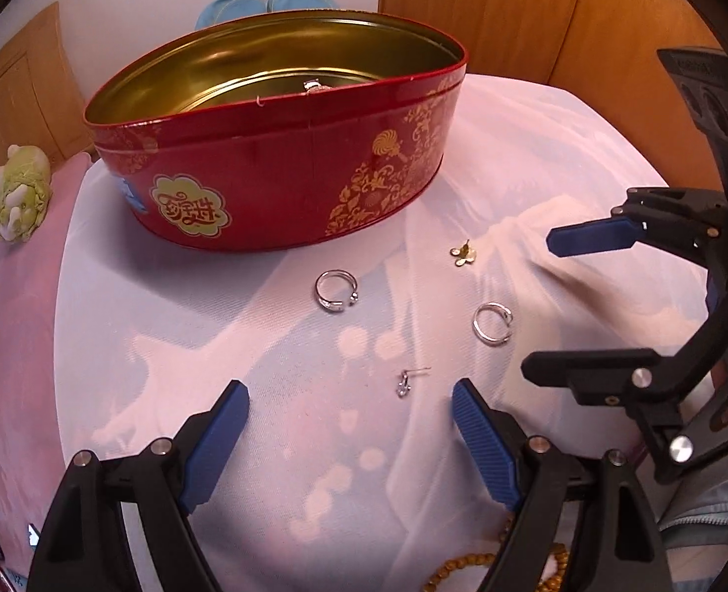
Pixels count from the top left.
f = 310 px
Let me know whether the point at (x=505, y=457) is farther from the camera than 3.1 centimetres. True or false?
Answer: True.
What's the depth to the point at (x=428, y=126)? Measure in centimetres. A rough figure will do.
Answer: 13 centimetres.
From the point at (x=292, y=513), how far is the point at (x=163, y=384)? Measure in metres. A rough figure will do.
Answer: 0.08 metres.
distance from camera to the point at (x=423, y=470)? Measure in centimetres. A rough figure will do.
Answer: 11 centimetres.
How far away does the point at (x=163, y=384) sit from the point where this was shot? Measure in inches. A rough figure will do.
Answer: 4 inches.
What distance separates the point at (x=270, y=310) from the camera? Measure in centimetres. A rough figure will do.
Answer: 14 centimetres.
